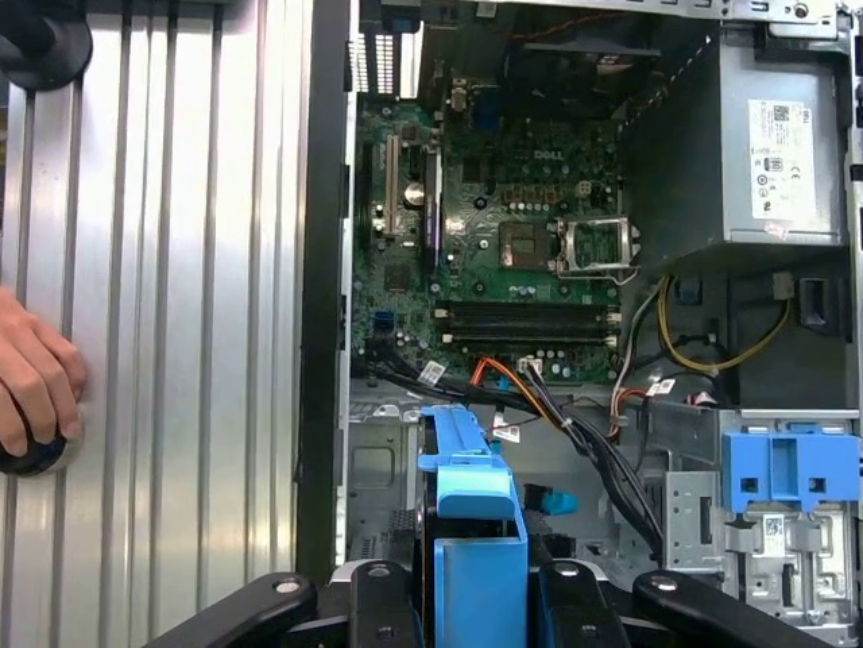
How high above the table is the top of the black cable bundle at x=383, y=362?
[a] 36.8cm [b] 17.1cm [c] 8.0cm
c

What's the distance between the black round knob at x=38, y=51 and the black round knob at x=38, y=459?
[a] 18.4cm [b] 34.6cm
b

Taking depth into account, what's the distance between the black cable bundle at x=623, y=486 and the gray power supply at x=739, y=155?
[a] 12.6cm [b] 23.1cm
b

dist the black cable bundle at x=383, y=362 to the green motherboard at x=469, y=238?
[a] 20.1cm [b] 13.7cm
b

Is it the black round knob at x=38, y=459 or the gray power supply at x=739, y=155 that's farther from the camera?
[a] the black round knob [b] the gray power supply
a

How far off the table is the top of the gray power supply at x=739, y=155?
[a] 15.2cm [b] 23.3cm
a

